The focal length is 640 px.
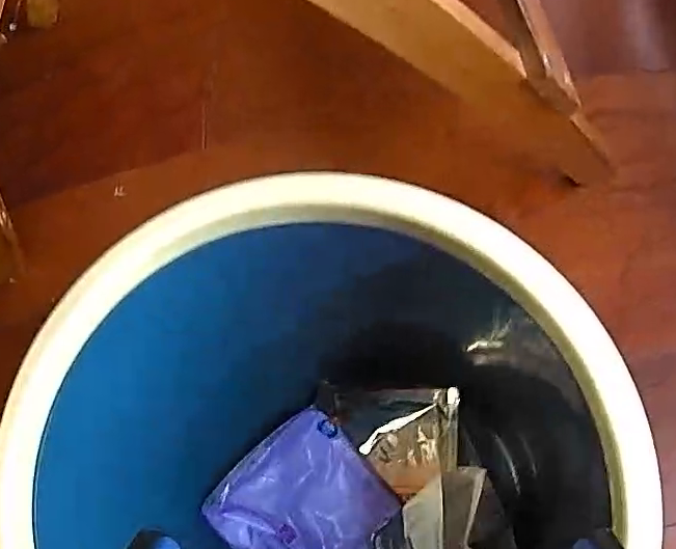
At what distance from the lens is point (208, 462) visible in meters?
0.370

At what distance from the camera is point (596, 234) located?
0.484m

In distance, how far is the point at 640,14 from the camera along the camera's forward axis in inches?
21.17

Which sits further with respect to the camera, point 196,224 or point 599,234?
point 599,234

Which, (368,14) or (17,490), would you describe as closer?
(17,490)

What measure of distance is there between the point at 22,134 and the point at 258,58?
0.285m

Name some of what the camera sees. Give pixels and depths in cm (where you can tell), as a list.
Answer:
- round bin (24, 497): 22.8 cm
- purple plastic wrapper (301, 528): 36.4 cm
- silver foil packet (411, 435)

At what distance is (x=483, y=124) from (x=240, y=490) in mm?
356

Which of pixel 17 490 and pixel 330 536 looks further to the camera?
pixel 330 536

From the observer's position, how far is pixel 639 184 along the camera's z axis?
48.9 centimetres

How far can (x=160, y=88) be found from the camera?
0.616 meters

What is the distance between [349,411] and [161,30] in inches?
18.99

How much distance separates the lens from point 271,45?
1.972 ft

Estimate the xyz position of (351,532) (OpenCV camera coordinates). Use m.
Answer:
(0.007, 0.153, 0.359)

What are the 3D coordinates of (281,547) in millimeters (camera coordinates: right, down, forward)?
(-36, 165, 364)

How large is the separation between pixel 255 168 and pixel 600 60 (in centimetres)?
32.7

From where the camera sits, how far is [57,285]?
0.573 metres

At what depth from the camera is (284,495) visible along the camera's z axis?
369mm
